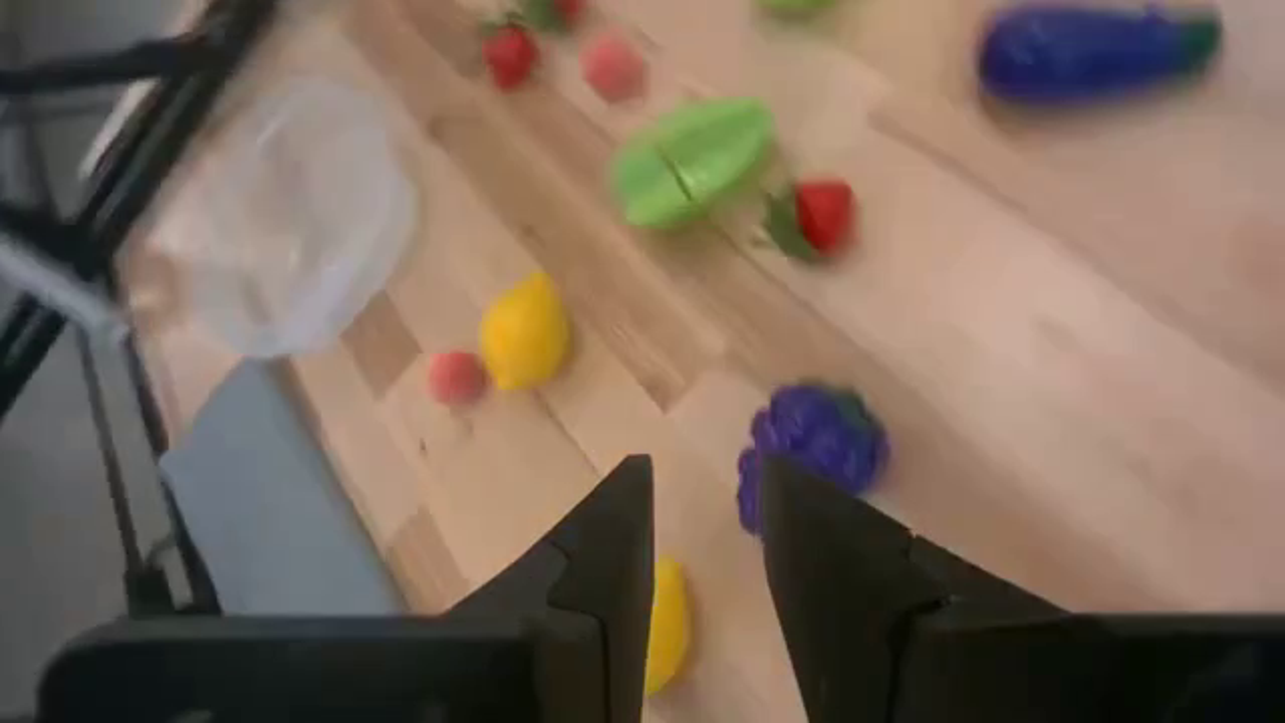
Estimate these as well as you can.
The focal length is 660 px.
The position of the strawberry located at (510, 49), relative to the soft-edged pink cube located at (613, 67) in the camera's left/right, up/down and forward/back directions, is 0.061 m left, 0.028 m up and 0.037 m forward.
camera-frame move from the soft-edged pink cube located at (613, 67) to the yellow lemon located at (525, 334): 0.040 m left, 0.141 m down and 0.033 m back
